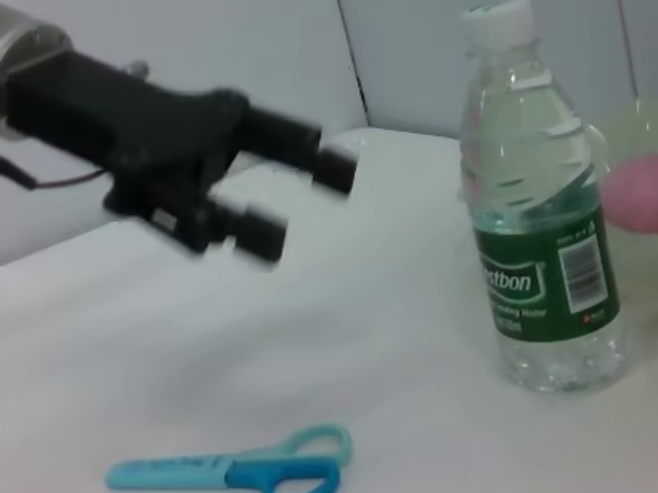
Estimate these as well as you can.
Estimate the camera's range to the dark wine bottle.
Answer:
Not in view
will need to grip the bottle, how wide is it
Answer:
About 6.0 centimeters
